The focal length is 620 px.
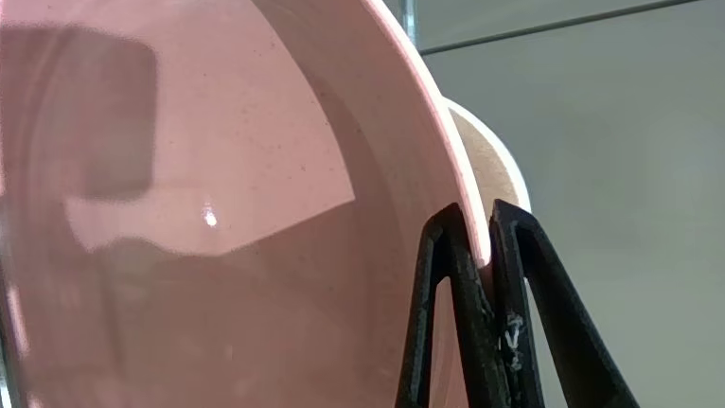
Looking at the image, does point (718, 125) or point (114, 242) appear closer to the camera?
point (114, 242)

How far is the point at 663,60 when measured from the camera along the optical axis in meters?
0.299

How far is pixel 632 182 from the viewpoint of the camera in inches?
12.49

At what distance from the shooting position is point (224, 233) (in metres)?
0.181

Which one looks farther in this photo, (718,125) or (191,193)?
(718,125)

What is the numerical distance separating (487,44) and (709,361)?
0.221 meters

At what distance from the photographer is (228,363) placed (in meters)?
0.182

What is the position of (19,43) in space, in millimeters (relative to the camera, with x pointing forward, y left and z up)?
(176, 88, 41)

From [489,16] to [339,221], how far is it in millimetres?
253

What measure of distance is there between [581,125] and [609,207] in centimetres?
4.8

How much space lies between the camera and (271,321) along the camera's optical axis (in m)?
0.177

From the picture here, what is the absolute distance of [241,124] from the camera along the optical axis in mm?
173

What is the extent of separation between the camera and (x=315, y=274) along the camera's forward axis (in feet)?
0.555

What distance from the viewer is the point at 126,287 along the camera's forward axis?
0.188m

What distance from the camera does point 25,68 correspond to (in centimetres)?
17.9

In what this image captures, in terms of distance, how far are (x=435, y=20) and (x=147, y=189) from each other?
267mm

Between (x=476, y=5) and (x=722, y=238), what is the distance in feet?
0.648

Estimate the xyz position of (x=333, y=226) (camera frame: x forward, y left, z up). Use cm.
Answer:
(16.5, 0.7, -0.6)

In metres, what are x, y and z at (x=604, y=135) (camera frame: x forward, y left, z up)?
(0.327, -0.132, 0.038)

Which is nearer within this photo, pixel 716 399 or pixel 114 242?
pixel 114 242

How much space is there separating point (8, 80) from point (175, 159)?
4.6 centimetres
